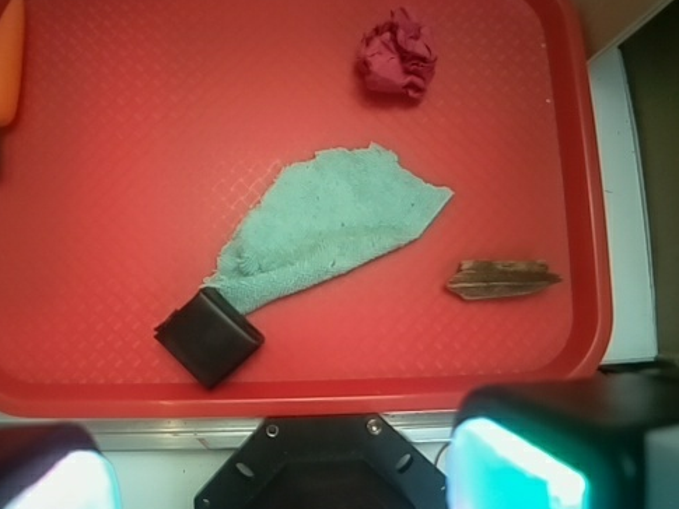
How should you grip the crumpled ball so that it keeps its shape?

Gently, with light pressure

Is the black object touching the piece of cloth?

Yes

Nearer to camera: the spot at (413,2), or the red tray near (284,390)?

the red tray near (284,390)

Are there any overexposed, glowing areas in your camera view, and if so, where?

Yes, near the bottom corners

